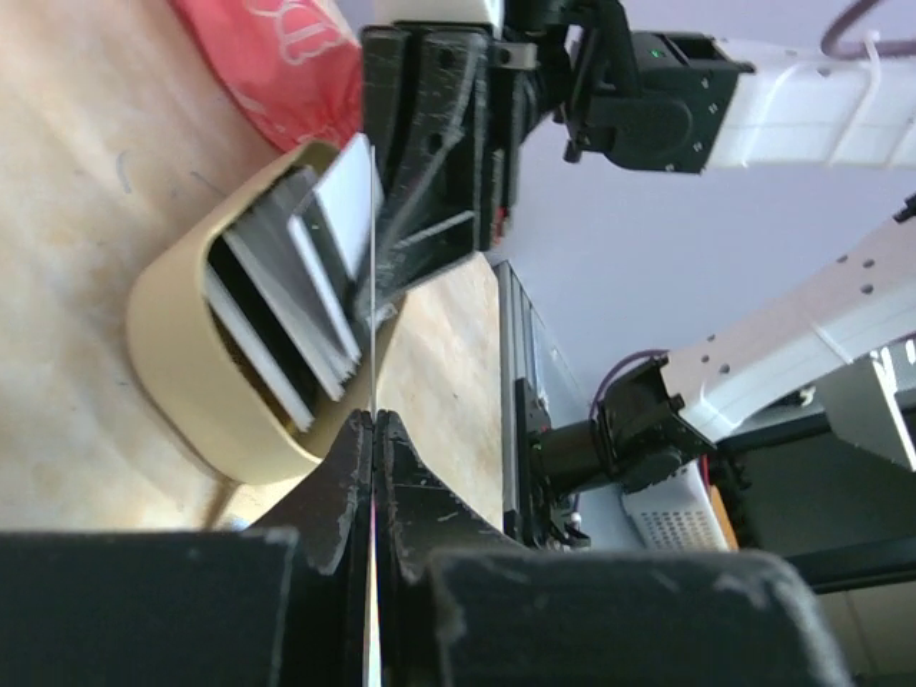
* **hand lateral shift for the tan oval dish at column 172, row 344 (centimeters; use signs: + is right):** -6.5
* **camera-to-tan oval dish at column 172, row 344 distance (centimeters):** 20.1
